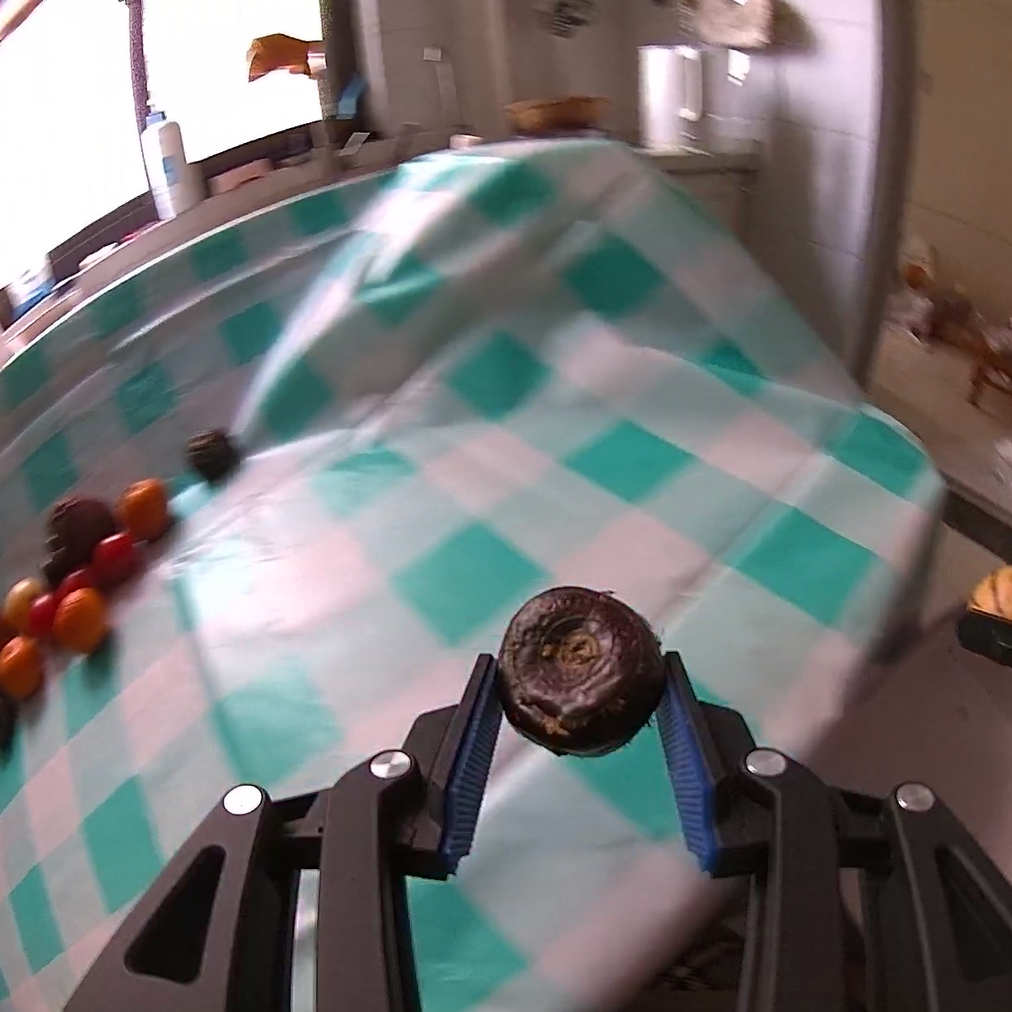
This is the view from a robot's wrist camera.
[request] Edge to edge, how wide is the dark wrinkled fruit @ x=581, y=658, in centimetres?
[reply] 3.8cm.
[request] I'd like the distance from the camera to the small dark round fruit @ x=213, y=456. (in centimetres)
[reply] 29.5cm.
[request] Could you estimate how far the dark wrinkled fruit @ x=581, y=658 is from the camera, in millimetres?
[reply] 111mm.
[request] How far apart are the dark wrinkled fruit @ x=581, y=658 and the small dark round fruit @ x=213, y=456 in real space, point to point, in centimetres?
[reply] 33.6cm.
